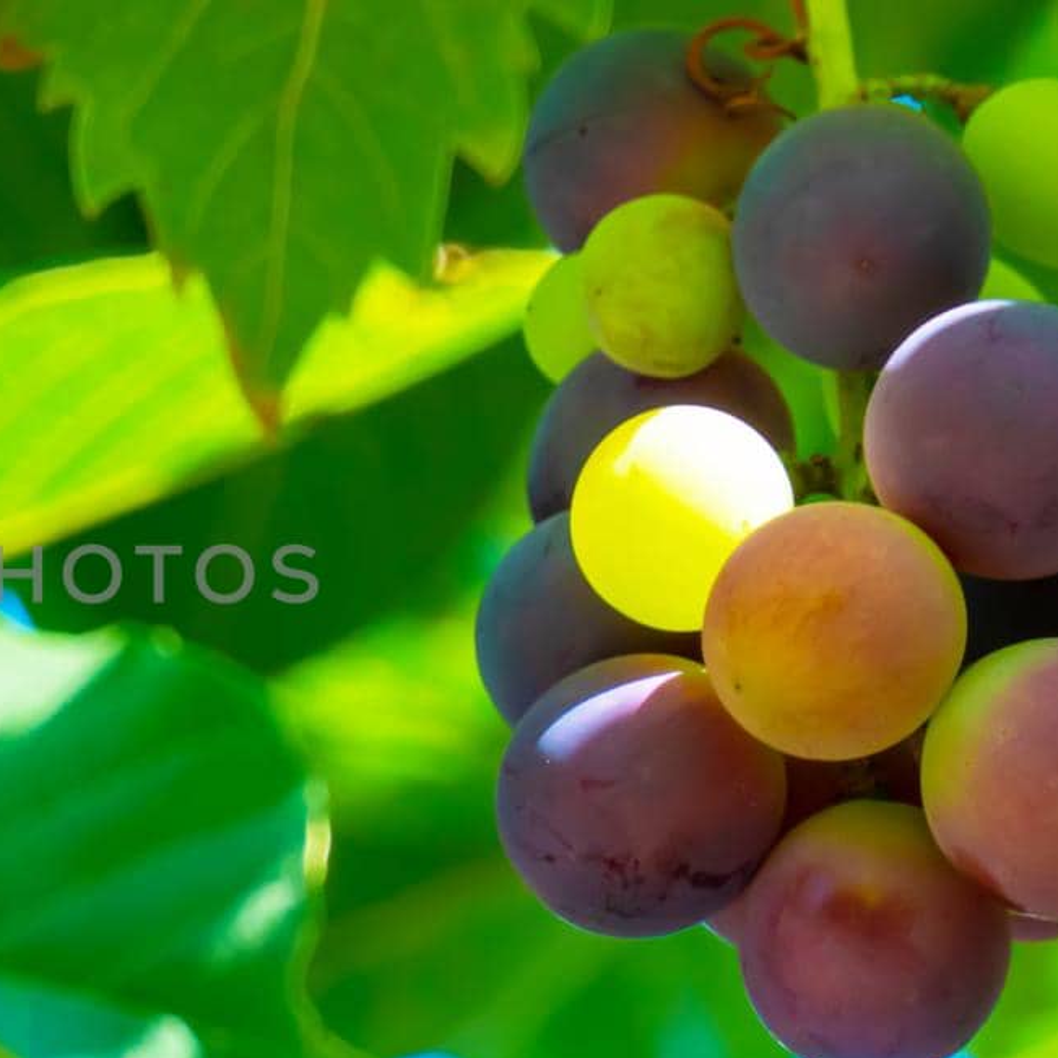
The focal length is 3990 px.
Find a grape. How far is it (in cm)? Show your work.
Location: (636, 797)
Opposite edges: (517, 735), (758, 865)
Apparent size = sqrt((758 - 517)^2 + (865 - 735)^2) = 274 px
Physical size ≈ 1.6 cm
Distance = focal length * physical size / apparent size = 3990 * 1.6 / 274 = 23.3 cm
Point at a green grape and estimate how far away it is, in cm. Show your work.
Location: (673, 511)
Opposite edges: (602, 597), (740, 420)
Apparent size = sqrt((740 - 602)^2 + (597 - 420)^2) = 224 px
Physical size ≈ 1.3 cm
Distance = focal length * physical size / apparent size = 3990 * 1.3 / 224 = 23.2 cm
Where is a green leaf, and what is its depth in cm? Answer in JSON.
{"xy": [54, 416], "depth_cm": 34.7}
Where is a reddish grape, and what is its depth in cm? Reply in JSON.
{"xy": [1013, 437], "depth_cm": 22.5}
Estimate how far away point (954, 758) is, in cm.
22.4
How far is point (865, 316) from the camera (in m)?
0.238
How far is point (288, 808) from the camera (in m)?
0.331
